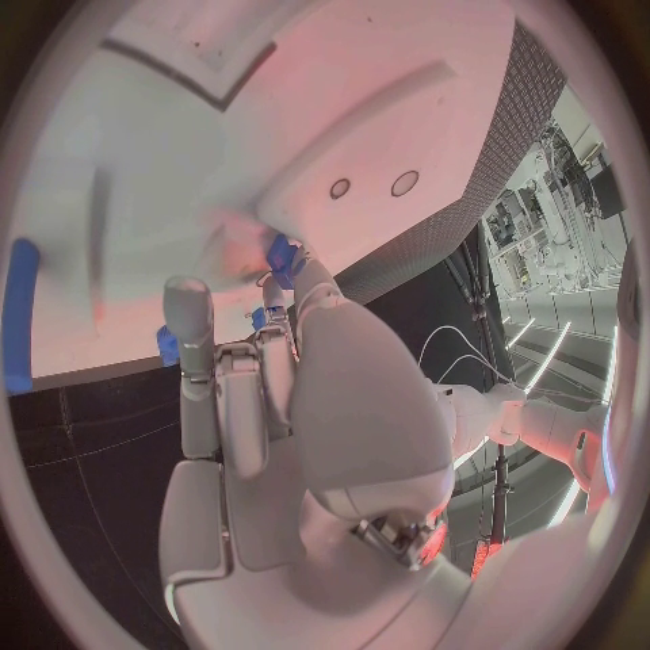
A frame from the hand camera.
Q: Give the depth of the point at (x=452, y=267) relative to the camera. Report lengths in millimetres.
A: 516
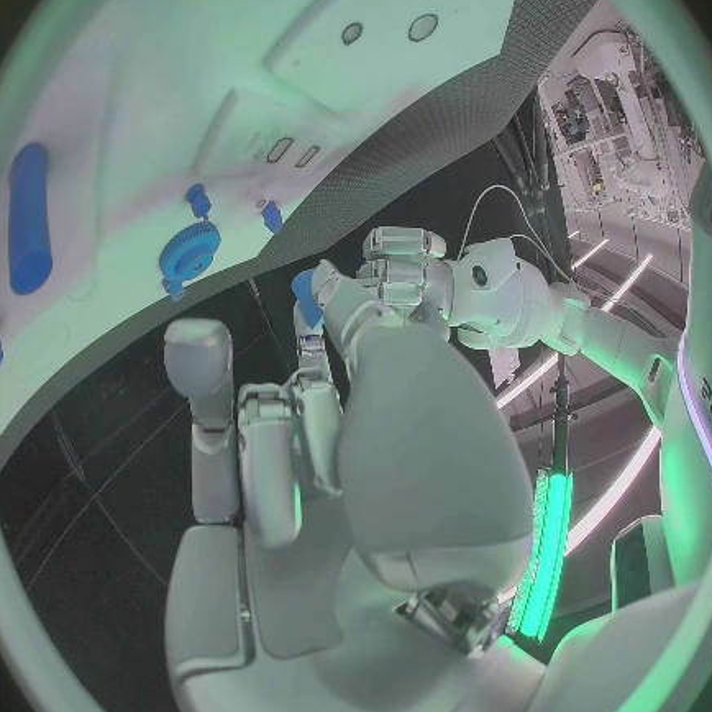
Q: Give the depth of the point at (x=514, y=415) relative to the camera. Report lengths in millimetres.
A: 2826
